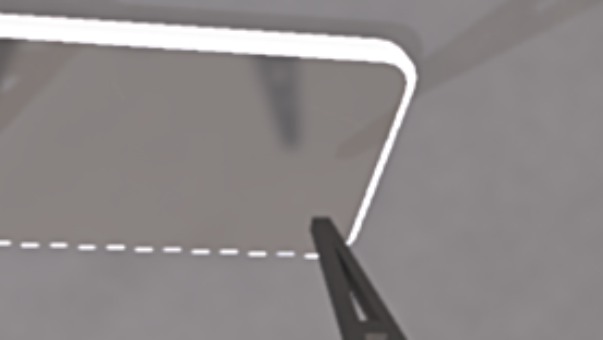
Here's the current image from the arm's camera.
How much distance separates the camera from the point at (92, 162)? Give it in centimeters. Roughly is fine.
Around 13 cm.

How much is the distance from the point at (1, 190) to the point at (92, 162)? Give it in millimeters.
About 27 mm, straight-line.

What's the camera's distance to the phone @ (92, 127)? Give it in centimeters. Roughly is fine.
Close to 12 cm.

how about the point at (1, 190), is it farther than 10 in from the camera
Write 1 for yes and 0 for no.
0

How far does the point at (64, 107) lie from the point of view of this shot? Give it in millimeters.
119 mm.

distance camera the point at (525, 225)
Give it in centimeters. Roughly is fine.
It's roughly 20 cm from the lens.

